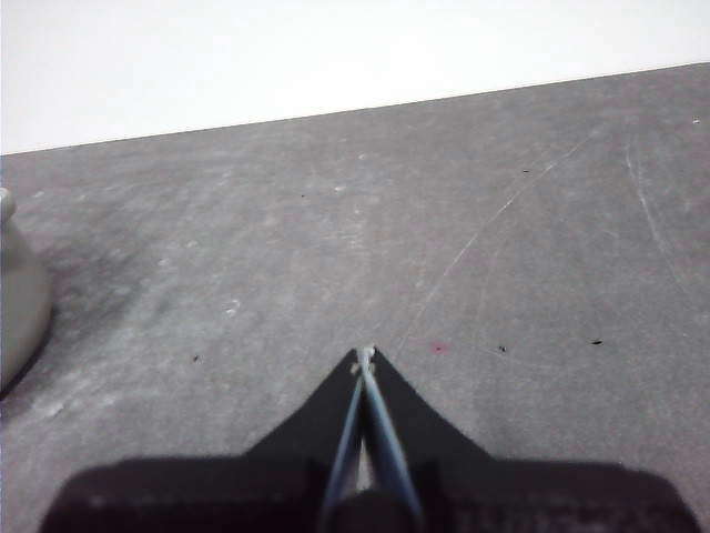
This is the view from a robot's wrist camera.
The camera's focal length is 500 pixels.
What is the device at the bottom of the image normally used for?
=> Grasping and holding objects.
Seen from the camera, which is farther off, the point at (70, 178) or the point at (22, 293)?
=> point at (70, 178)
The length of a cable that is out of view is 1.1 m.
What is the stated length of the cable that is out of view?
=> 1.1 m.
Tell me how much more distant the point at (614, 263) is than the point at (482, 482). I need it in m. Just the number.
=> 0.290
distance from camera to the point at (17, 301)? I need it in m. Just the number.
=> 0.320
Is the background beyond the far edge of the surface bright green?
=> No, it is white.
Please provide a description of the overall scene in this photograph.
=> The photograph shows a worn grey surface marked with pale scratches and small dark specks, with a plain white area beyond it. A dark gripper with its narrow jaws close together extends from the bottom edge. Part of a rounded, pale grey object is visible at the left edge.
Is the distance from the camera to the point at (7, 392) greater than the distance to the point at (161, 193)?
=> No.
